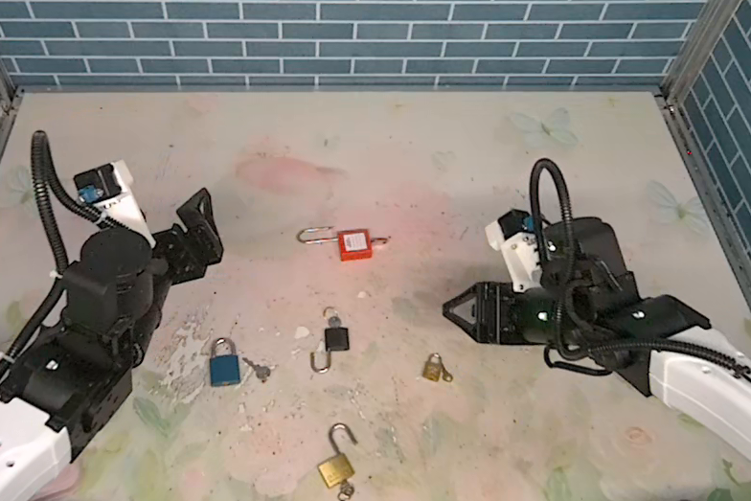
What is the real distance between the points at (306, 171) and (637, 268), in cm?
51.2
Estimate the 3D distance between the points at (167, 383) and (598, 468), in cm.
53.6
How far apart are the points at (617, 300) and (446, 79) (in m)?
0.660
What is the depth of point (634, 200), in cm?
109.7
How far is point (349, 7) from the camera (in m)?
1.140
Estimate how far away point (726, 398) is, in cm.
53.0
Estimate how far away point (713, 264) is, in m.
1.033
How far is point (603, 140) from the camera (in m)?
1.194
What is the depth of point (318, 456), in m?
0.845
